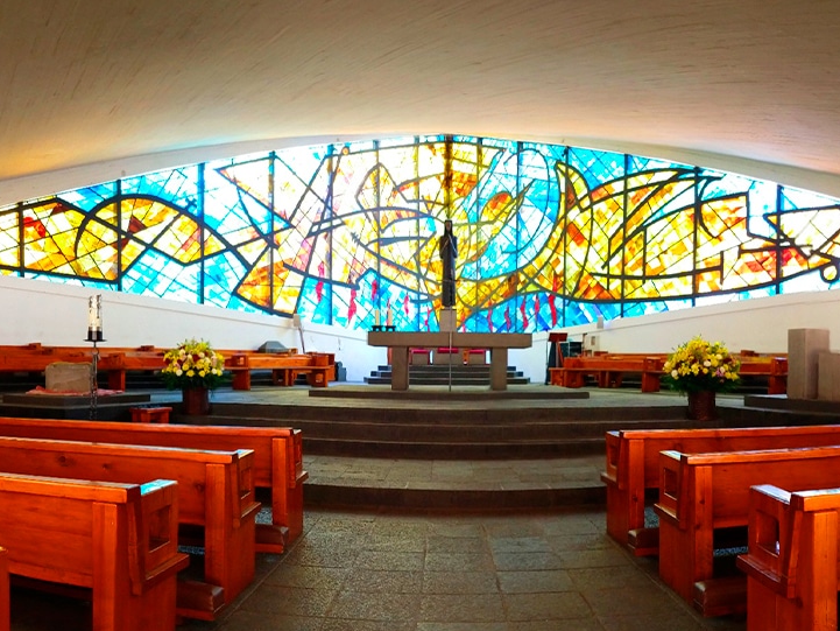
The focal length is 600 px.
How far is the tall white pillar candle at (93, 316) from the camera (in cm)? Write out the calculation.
Edges: (95, 294), (95, 343)
True size ~ 41.1 cm
Size in the image = 343 - 294 = 49 px
Distance from the camera = focal length * true size / size in the image = 600 * 41.1 / 49 = 503.3 cm
